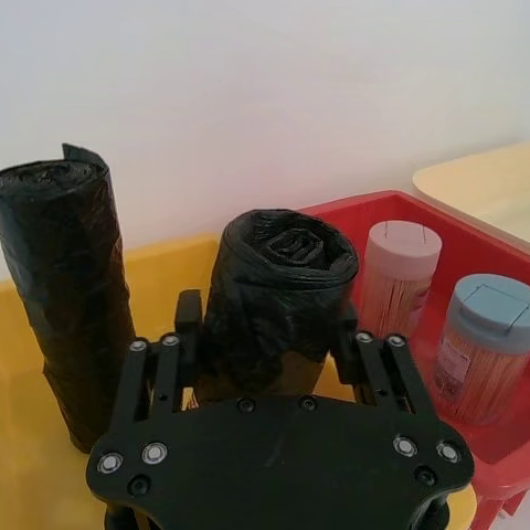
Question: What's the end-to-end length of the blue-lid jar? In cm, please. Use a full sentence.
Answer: The true length of the blue-lid jar, not its pixel size, is 8.8 cm.

